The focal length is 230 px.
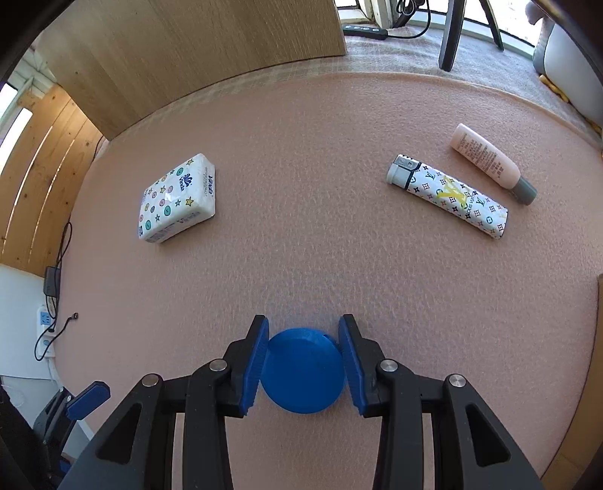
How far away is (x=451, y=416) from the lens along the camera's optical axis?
5.0cm

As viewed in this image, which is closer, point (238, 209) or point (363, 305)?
point (363, 305)

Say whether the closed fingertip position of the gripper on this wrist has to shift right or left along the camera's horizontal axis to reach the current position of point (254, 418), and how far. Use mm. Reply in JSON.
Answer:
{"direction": "left", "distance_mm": 33}

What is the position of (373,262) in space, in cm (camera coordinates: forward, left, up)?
(13.0, -4.1, -0.1)

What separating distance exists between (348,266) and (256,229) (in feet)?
0.23

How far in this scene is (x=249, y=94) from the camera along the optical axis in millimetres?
208

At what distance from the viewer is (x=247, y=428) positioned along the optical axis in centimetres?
12.7

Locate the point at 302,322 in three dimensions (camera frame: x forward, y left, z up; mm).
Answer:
(134, 0, -36)

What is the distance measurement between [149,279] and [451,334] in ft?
0.80

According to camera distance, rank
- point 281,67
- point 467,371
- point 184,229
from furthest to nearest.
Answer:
point 281,67 > point 184,229 > point 467,371

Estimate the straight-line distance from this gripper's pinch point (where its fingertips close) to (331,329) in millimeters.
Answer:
16

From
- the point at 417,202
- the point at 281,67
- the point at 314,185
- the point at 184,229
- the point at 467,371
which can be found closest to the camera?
the point at 467,371

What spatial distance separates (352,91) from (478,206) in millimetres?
148

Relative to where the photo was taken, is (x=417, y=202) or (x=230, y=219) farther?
(x=230, y=219)

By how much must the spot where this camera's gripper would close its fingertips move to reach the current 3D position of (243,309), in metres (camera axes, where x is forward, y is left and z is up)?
(0.018, 0.040, 0.005)

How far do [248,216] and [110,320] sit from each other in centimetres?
21.4

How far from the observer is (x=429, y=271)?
0.12 metres

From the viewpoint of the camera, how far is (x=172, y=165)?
0.22 metres

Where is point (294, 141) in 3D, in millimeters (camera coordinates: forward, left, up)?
(168, 7, 96)

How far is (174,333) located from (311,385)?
0.395 ft

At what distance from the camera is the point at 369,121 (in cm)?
15.3

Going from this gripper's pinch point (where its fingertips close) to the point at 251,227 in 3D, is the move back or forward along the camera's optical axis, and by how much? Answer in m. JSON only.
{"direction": "forward", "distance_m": 0.031}

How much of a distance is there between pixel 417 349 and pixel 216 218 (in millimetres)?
166

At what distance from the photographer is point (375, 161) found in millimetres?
143

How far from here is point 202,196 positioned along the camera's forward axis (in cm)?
15.5

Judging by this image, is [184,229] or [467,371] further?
[184,229]

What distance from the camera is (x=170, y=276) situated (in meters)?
0.17
